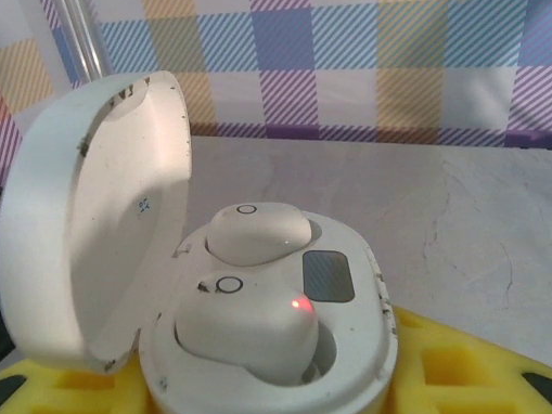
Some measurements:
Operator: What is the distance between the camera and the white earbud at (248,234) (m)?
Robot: 0.081 meters
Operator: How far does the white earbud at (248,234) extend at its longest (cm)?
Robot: 2.0 centimeters
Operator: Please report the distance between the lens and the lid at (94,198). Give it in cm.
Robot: 6.3 centimeters
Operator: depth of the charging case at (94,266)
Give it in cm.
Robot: 6.2 centimeters
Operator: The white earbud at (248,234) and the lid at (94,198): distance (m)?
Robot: 0.029 meters
